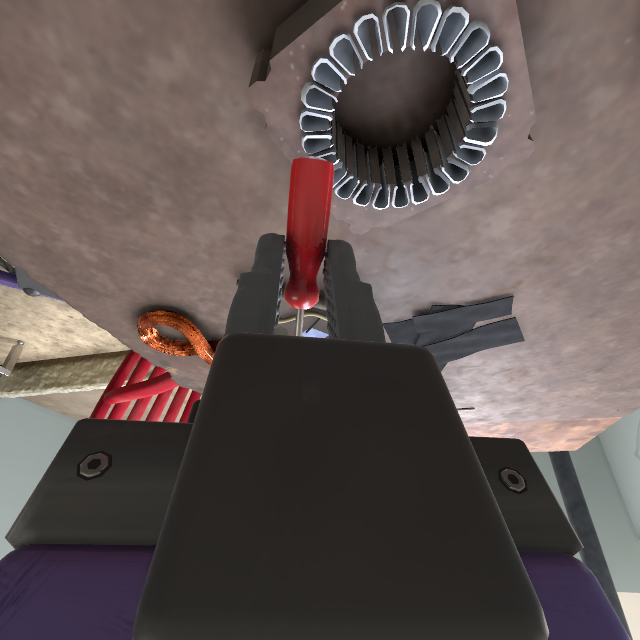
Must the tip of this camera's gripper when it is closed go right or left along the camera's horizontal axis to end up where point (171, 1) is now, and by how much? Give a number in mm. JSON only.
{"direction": "left", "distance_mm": 64}

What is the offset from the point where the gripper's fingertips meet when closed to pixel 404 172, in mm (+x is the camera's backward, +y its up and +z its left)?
(-48, 57, -57)

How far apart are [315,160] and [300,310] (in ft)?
0.21

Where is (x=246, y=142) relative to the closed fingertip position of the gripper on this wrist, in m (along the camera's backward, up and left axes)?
(-0.065, 0.083, 0.040)

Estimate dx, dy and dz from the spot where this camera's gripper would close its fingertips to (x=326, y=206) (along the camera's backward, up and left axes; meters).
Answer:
(0.014, 0.017, -0.010)

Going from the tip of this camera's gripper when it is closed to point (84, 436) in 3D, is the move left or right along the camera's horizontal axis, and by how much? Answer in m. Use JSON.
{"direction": "left", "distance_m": 0.031}

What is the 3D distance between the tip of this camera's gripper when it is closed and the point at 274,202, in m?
0.12

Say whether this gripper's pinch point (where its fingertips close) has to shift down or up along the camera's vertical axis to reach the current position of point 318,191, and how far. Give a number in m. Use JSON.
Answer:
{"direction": "up", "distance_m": 0.022}

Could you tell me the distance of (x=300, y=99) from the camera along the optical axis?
0.17 meters

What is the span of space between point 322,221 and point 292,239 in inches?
0.58

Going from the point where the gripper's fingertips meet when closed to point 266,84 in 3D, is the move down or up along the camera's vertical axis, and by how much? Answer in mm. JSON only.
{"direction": "up", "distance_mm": 78}

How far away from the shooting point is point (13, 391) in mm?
2148

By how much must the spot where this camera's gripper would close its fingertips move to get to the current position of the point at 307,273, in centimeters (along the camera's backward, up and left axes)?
(0.9, -1.0, -0.2)

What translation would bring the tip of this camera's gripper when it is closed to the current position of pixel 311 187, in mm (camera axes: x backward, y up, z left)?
(19, 23, -4)

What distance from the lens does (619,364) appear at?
0.48 metres

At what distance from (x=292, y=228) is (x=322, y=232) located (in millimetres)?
13

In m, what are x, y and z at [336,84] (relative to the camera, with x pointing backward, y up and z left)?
(-0.168, 0.109, -0.008)

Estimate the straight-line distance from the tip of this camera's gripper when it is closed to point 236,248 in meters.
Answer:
0.16

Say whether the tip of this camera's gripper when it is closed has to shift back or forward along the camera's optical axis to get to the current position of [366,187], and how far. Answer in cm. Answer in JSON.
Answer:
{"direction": "forward", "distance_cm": 5.8}

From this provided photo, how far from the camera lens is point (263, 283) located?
12.2cm
